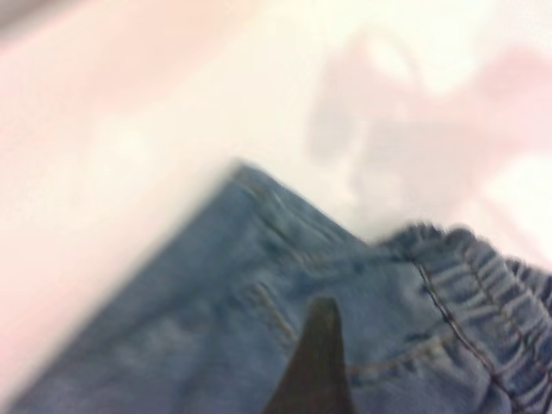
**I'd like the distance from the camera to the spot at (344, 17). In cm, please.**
41.0 centimeters

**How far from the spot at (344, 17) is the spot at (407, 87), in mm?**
76 millimeters

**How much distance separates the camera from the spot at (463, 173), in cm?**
36.5 centimeters

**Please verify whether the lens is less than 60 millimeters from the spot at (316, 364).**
No

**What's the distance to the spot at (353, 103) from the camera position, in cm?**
37.6 centimeters

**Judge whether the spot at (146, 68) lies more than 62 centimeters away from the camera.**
No

